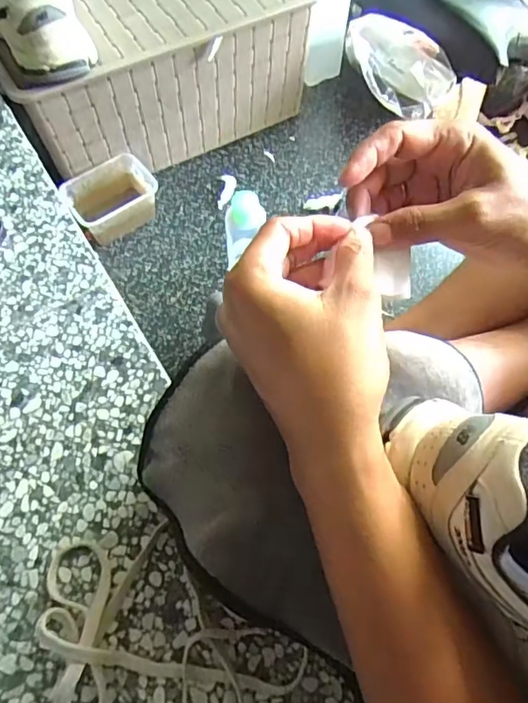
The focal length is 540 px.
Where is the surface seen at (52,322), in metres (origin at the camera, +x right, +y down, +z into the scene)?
(-0.172, -0.024, 0.442)

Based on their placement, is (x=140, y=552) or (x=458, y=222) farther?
(x=140, y=552)

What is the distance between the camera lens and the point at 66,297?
0.451 meters

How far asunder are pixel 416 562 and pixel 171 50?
22.52 inches

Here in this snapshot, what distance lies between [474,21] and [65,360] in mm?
680

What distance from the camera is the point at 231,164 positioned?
0.749 metres

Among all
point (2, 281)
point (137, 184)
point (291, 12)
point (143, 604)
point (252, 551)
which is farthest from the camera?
point (137, 184)

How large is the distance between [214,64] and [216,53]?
0.052 feet

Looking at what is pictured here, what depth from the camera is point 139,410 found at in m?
0.409

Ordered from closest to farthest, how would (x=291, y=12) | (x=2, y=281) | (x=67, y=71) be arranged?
1. (x=2, y=281)
2. (x=67, y=71)
3. (x=291, y=12)

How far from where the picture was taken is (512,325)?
0.554 m

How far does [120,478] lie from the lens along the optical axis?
0.386 m

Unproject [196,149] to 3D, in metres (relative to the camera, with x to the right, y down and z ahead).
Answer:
(-0.095, -0.283, 0.744)

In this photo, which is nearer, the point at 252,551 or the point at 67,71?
the point at 252,551

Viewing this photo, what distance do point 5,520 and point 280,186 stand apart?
0.531m

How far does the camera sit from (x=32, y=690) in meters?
0.332

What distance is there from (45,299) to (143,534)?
210 millimetres

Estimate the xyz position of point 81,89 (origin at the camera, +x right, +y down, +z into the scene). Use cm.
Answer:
(-19.7, -28.4, 57.3)

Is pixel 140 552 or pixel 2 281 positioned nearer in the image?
pixel 140 552

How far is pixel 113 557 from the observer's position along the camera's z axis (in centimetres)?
36.3

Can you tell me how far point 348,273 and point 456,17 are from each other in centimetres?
63.5

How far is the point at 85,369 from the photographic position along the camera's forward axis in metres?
0.423

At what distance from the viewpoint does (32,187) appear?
1.643ft
